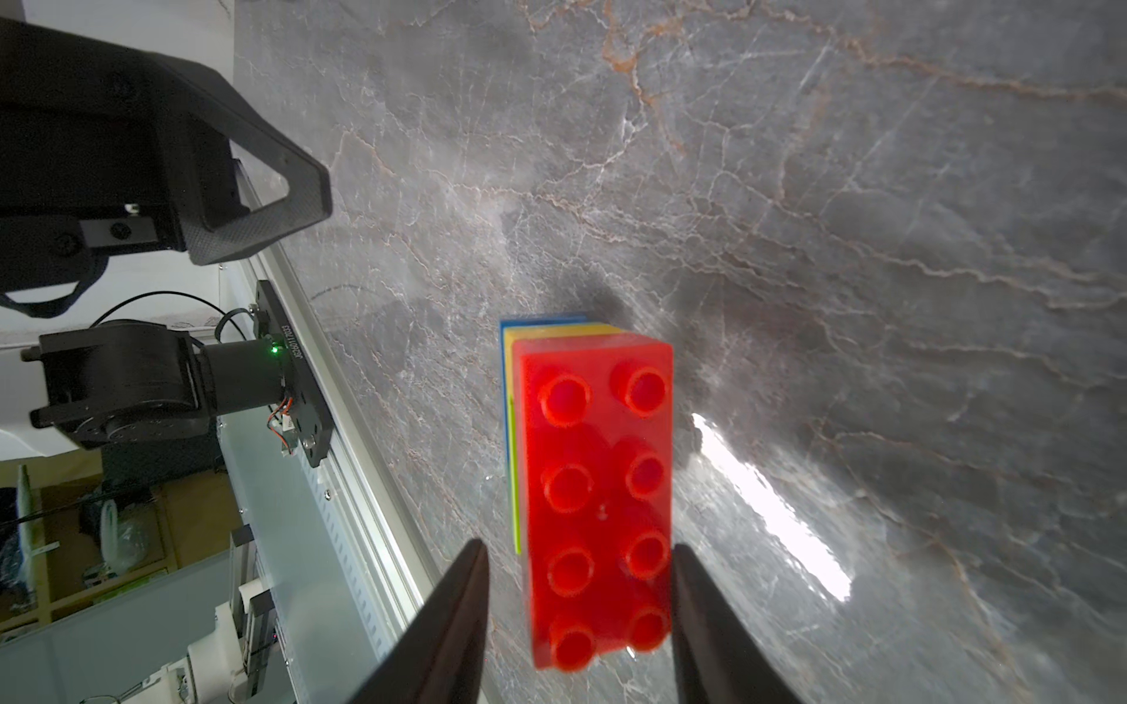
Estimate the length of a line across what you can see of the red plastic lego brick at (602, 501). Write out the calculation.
True size ≈ 3.2 cm
Edge pixels: (521, 503), (671, 501)
Size in pixels = √((671 - 521)² + (503 - 501)²) = 150 px
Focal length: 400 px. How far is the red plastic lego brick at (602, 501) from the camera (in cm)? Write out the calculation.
Distance = focal length × true size / size in pixels = 400 × 3.2 / 150 = 8.5 cm
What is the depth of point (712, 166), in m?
0.120
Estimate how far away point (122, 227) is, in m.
0.151
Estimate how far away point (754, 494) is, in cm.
12.4
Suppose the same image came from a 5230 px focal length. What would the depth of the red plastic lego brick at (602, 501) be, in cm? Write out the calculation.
Distance = focal length × true size / size in pixels = 5230 × 3.2 / 150 = 111.6 cm
